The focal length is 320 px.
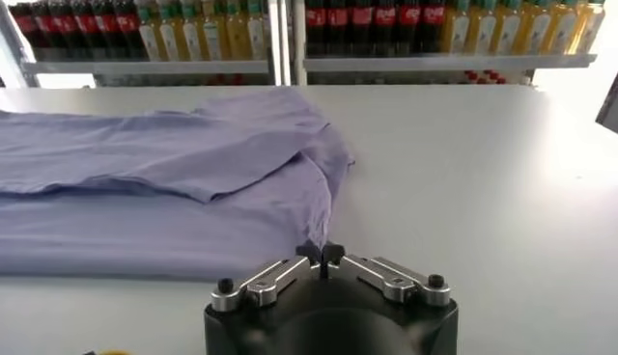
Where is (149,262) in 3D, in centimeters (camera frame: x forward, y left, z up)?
(23.1, 11.8, -5.9)

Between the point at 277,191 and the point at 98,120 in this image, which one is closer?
the point at 277,191

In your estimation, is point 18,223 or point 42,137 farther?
point 42,137

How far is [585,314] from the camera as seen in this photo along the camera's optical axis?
0.644 feet

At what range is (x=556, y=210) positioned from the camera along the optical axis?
27.6 centimetres

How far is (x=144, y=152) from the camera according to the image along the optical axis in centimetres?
37.2

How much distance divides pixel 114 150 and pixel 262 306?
31.8 centimetres

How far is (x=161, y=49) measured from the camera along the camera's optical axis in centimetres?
106.4

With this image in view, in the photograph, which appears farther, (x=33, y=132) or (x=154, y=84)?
(x=154, y=84)

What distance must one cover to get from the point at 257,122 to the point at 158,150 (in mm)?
129

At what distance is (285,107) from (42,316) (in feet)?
1.169

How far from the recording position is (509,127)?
413 millimetres

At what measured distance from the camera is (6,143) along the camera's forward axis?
0.407m

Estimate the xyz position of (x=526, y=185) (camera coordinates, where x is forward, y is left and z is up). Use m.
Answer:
(0.309, -0.208, -0.004)

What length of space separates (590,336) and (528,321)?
0.103 ft

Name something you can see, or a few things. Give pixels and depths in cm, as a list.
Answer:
- cloth (165,182): 30.4 cm

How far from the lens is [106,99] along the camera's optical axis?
546 mm

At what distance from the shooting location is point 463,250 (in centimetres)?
24.3
